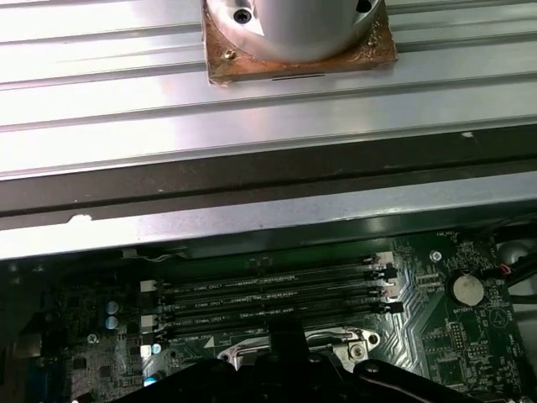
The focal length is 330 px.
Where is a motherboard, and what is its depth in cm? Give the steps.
Pixel: (416, 302)
Opposite edges: (47, 318), (512, 316)
Apparent size = √((512 - 47)² + (318 - 316)²) = 465 px
Physical size ≈ 29.9 cm
Depth = focal length × physical size / apparent size = 330 × 29.9 / 465 = 21.2 cm
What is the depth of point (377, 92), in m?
0.28
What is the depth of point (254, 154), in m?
0.26
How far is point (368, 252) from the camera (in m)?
0.22
